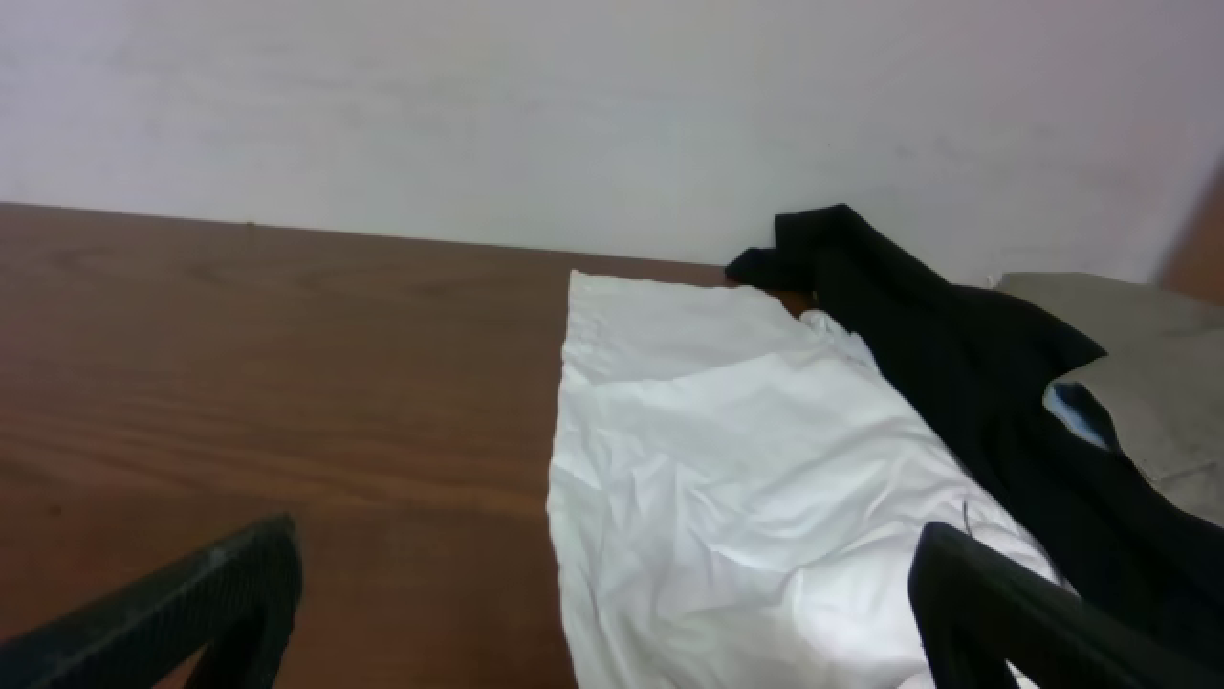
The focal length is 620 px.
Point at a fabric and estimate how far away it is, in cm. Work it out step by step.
Position in the image: (754, 475)
Edges: (549, 481), (970, 481)
Size in the image = 970 - 549 = 421 px
Real size ≈ 22.9 cm
Distance from the camera = focal length × real size / size in the image = 620 × 22.9 / 421 = 33.7 cm
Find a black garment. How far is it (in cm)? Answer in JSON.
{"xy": [970, 347], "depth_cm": 41.9}
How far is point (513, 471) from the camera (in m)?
0.345
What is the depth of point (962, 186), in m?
0.581
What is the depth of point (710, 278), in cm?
59.6
